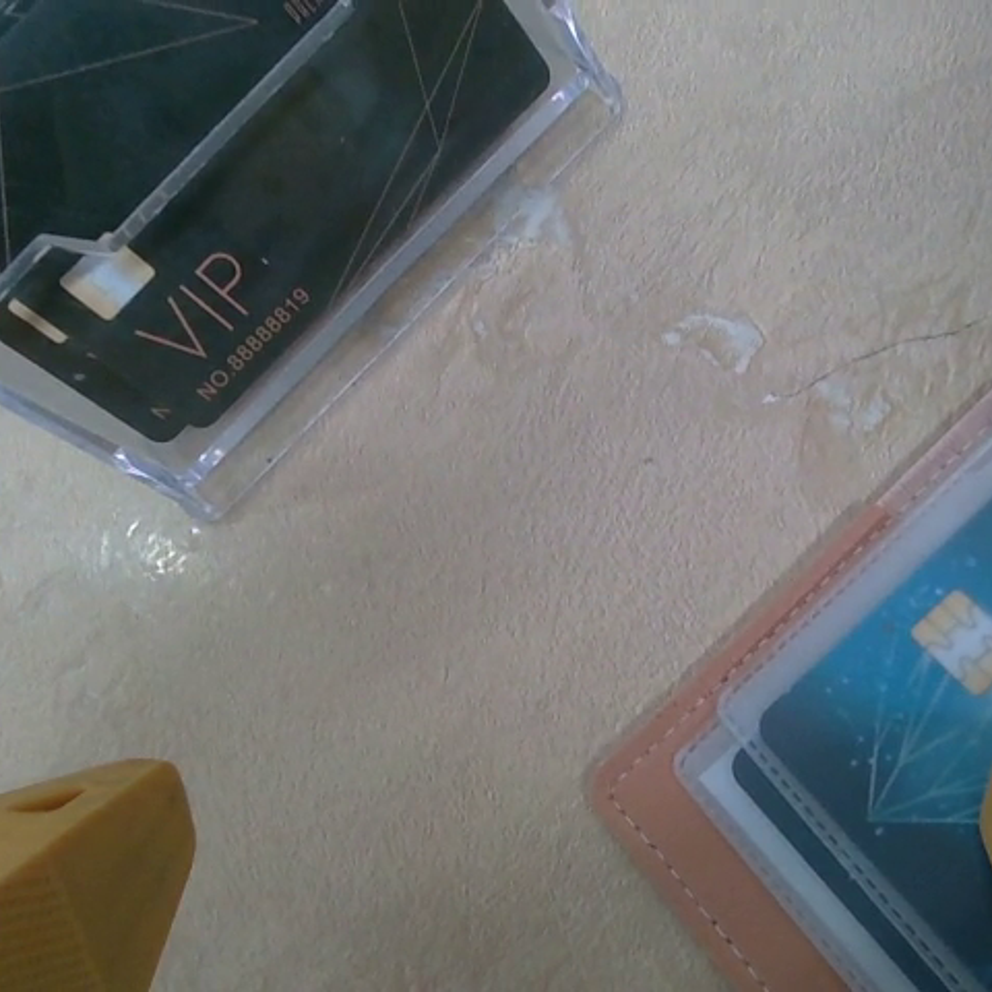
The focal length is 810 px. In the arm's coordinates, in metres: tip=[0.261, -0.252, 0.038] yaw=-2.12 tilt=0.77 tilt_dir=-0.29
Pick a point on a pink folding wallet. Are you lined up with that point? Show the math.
Pink folding wallet: at (664, 817)
Spot straight below the gripper: (618, 773)
Gap right in the picture ≈ 0.007 m
Gap up in the picture ≈ -0.005 m
Picture right, in the arm's axes = (cos(yaw), sin(yaw)) = (cos(-2.12), sin(-2.12)) = (-0.522, -0.853)
Picture up, in the arm's axes = (-sin(yaw), cos(yaw)) = (0.853, -0.522)
Move = gap right × picture right + gap up × picture up = 0.007 × (-0.522, -0.853) + (-0.005) × (0.853, -0.522) = (-0.008, -0.003) m
New position = tip + move = (0.261, -0.252) + (-0.008, -0.003) = (0.253, -0.255) m
Distance to move = √((-0.008)² + (-0.003)²) = 0.009 m
Lined up (within 0.02 m)? 0.009 < 0.02, so yes
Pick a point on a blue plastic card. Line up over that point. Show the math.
Blue plastic card: at (912, 705)
Spot straight below the gripper: (618, 773)
Gap right in the picture ≈ 0.040 m
Gap up in the picture ≈ 0.009 m
Picture right, in the arm's axes = (cos(yaw), sin(yaw)) = (cos(-2.12), sin(-2.12)) = (-0.522, -0.853)
Picture up, in the arm's axes = (-sin(yaw), cos(yaw)) = (0.853, -0.522)
Move = gap right × picture right + gap up × picture up = 0.040 × (-0.522, -0.853) + 0.009 × (0.853, -0.522) = (-0.013, -0.039) m
New position = tip + move = (0.261, -0.252) + (-0.013, -0.039) = (0.248, -0.291) m
Distance to move = √((-0.013)² + (-0.039)²) = 0.041 m
Lined up before the move (within 0.02 m)? 0.041 ≥ 0.02, so no
